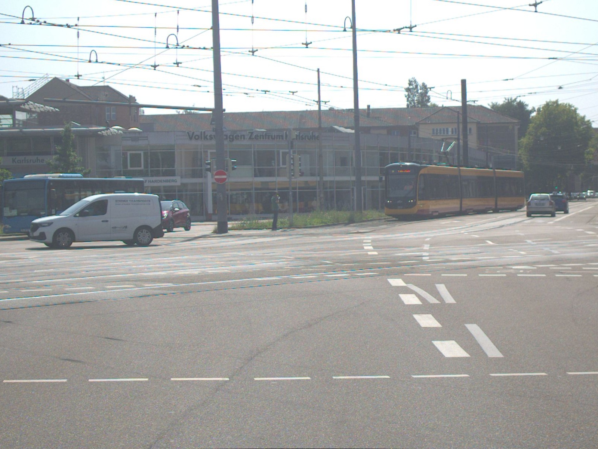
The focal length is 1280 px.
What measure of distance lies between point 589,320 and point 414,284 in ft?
17.8

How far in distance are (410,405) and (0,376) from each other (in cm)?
372

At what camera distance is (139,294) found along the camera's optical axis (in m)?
20.0

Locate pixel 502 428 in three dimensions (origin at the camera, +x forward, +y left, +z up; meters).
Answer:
(8.75, -1.39, -1.38)

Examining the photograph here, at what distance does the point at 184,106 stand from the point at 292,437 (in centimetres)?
4846

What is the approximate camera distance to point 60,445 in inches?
317

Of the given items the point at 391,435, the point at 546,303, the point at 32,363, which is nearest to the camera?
the point at 391,435

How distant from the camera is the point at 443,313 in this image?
17.5 m

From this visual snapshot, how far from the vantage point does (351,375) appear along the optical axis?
11.5 metres

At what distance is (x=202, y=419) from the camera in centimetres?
911

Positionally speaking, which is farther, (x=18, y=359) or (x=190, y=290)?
(x=190, y=290)

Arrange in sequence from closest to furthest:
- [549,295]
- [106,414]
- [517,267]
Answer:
[106,414] < [549,295] < [517,267]

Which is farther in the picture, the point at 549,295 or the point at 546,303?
the point at 549,295

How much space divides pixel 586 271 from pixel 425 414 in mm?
15729

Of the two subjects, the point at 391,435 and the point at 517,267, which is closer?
the point at 391,435

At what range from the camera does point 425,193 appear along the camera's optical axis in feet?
248

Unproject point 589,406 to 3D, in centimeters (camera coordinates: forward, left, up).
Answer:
(966, -219, -136)

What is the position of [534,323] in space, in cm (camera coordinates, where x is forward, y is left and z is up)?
(1596, -293, -122)

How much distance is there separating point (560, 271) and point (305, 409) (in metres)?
15.6

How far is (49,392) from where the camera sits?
10408 millimetres

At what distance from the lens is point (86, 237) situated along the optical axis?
42.6 metres

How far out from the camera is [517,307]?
18090mm

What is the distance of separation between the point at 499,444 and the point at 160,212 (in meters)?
36.0
